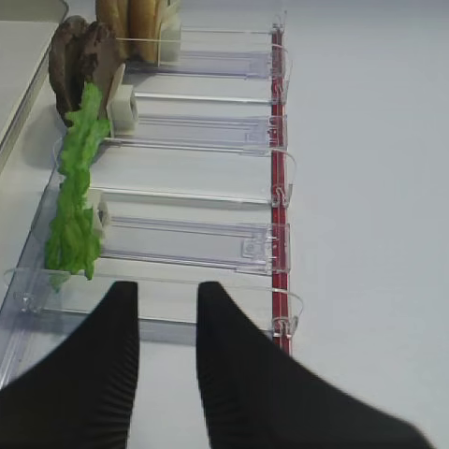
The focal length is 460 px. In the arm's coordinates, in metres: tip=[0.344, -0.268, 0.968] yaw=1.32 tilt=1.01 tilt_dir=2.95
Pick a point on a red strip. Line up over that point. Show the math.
Red strip: pixel (279, 212)
Going straight down, the gripper lands at: (192, 430)
Gap right in the picture ≈ 0.069 m
Gap up in the picture ≈ 0.150 m
Picture right, in the arm's axes = (cos(yaw), sin(yaw)) = (cos(1.32), sin(1.32)) = (0.248, 0.969)
Picture up, in the arm's axes = (-sin(yaw), cos(yaw)) = (-0.969, 0.248)
Move = gap right × picture right + gap up × picture up = 0.069 × (0.248, 0.969) + 0.150 × (-0.969, 0.248) = (-0.128, 0.104) m
New position = tip + move = (0.344, -0.268) + (-0.128, 0.104) = (0.216, -0.164) m
Length of the move = √((-0.128)² + 0.104²) = 0.165 m
Lined up to begin with (within 0.02 m)? 0.165 ≥ 0.02, so no
